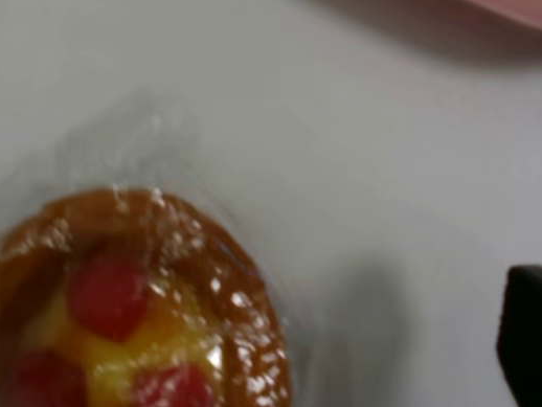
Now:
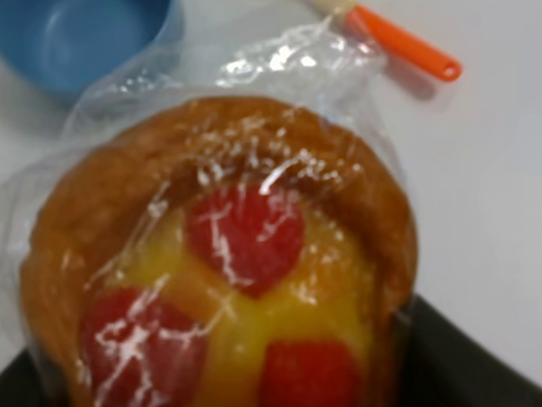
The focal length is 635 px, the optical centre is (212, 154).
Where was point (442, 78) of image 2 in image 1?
out of view
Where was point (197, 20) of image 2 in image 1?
out of view
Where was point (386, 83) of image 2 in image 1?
out of view
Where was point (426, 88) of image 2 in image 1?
out of view
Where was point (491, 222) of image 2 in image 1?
out of view
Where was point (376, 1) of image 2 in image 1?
out of view
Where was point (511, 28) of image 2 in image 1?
out of view
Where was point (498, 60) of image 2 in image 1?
out of view
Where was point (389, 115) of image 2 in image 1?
out of view
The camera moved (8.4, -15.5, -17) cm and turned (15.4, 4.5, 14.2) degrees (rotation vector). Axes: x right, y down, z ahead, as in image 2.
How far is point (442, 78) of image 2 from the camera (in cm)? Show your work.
Same point in image 1: out of view, so can't triangulate
Depth by eye ≈ 34.4 cm
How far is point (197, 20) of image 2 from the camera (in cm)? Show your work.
Same point in image 1: out of view, so can't triangulate
Depth by eye ≈ 40.4 cm
